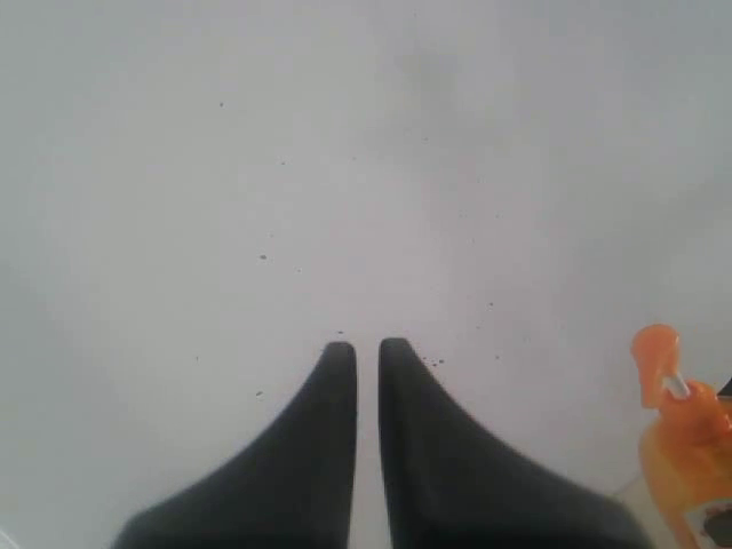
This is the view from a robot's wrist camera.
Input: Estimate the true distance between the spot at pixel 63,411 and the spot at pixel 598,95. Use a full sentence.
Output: The distance from the spot at pixel 63,411 to the spot at pixel 598,95 is 679 millimeters.
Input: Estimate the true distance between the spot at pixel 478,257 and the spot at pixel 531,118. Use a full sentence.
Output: The distance from the spot at pixel 478,257 to the spot at pixel 531,118 is 166 millimeters.
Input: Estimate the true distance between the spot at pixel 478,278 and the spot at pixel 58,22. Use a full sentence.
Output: The distance from the spot at pixel 478,278 to the spot at pixel 58,22 is 500 millimeters.
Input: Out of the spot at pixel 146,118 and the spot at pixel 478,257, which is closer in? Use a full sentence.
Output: Of the spot at pixel 146,118 and the spot at pixel 478,257, the one in front from the camera's view is the spot at pixel 146,118.
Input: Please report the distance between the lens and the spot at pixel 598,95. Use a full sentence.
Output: The camera is separated from the spot at pixel 598,95 by 634 millimeters.
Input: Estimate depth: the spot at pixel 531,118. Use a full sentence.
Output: Along the camera's viewing axis, the spot at pixel 531,118 is 627 millimeters out.
